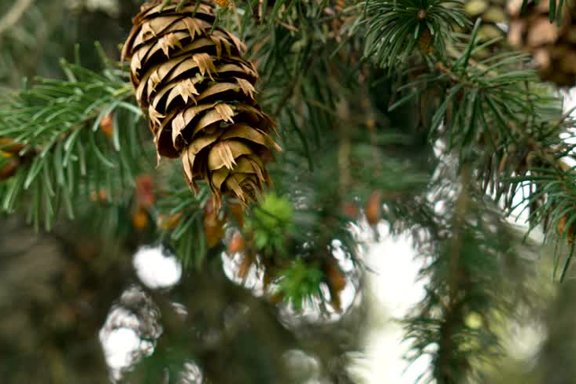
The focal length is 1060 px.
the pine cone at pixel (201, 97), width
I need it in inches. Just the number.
1.4

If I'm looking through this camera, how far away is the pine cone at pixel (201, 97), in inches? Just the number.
12.3

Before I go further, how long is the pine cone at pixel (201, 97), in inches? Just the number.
2.6

